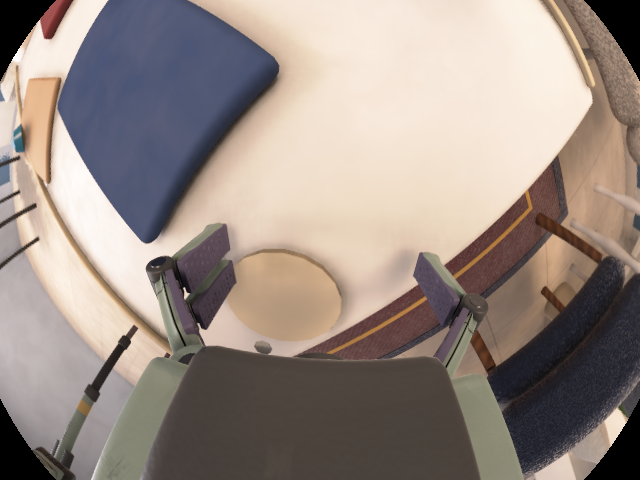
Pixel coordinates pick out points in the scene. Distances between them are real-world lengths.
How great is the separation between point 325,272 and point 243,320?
95 mm

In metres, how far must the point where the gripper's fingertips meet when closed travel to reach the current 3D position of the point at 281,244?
0.038

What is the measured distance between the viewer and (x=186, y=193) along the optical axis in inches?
5.44

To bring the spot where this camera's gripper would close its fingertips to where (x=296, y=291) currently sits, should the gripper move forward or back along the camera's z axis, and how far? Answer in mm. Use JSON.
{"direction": "forward", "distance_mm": 31}

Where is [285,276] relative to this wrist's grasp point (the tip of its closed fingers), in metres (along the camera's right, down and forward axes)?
(-0.028, 0.015, 0.026)

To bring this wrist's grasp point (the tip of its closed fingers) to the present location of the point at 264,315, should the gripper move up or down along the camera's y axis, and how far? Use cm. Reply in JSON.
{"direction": "down", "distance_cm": 5.4}

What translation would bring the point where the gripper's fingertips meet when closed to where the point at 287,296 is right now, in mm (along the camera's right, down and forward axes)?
(-28, 32, 34)

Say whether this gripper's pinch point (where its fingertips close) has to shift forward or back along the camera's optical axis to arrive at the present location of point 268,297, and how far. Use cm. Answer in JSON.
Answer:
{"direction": "forward", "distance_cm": 3.6}

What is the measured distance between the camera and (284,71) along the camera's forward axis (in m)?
0.102

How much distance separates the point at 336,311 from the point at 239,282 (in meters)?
0.083

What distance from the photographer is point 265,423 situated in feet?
0.045

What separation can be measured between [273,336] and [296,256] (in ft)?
0.312

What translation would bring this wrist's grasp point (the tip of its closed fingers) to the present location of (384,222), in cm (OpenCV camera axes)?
(4.2, -2.5, 1.0)

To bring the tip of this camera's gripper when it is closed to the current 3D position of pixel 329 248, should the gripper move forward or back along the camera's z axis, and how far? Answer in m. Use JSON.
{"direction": "forward", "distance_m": 0.021}

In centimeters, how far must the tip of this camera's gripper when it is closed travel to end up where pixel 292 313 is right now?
7.0

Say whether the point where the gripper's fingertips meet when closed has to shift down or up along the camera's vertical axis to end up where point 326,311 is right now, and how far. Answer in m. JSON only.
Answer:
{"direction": "down", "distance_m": 0.047}

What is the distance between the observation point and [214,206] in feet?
0.467

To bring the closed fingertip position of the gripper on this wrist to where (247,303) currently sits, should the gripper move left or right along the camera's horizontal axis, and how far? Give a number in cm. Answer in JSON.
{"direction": "left", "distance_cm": 6.5}

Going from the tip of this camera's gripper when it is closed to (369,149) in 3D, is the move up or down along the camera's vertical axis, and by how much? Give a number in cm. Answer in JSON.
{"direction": "up", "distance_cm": 6.8}

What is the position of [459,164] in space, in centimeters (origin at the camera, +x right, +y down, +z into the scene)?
(9.7, -5.2, 12.1)
